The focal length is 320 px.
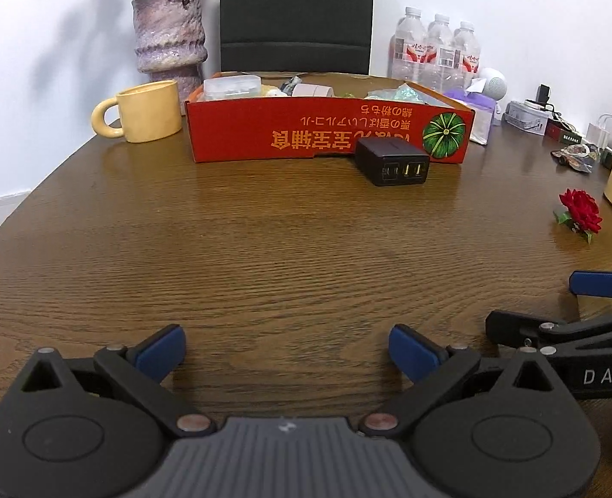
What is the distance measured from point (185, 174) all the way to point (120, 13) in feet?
1.63

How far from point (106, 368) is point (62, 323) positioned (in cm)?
12.2

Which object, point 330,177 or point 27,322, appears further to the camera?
point 330,177

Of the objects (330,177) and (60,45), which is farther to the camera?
(60,45)

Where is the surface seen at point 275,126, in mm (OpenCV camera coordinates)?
(-31, -128, 318)

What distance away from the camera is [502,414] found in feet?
0.18

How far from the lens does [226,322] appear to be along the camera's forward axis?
0.17m

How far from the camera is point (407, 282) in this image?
197 mm

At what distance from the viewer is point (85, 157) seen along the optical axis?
0.38 meters

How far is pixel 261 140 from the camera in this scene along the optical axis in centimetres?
32.8

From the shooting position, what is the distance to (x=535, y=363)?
74mm

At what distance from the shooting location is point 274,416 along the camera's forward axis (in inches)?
4.96

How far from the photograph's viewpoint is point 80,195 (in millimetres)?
284

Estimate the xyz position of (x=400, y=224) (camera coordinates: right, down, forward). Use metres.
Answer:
(0.076, -0.020, 0.250)

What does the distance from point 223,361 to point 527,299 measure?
0.657ft

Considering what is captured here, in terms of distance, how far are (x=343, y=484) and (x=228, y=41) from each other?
1.871ft

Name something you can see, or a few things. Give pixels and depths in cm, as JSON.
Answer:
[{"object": "yellow mug", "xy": [146, 111], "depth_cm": 38.0}, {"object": "black USB charger block", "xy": [393, 162], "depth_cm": 28.9}, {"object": "red cardboard box", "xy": [327, 133], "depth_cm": 32.9}]

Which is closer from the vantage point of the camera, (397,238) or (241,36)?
(397,238)
